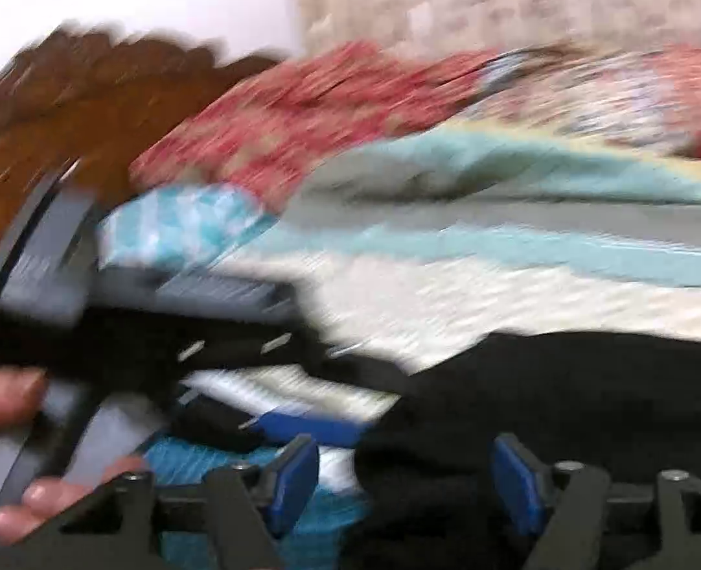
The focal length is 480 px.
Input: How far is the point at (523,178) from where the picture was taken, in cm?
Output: The camera is 66.2 centimeters from the point at (523,178).
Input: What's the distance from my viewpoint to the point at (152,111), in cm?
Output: About 114.0 centimeters.
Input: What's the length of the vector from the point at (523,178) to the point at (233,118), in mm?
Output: approx 787 millimeters
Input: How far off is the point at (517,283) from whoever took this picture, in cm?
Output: 46.9 centimeters.
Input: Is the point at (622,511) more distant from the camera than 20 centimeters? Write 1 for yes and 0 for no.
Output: 0
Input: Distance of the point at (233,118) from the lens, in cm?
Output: 115.9 centimeters.
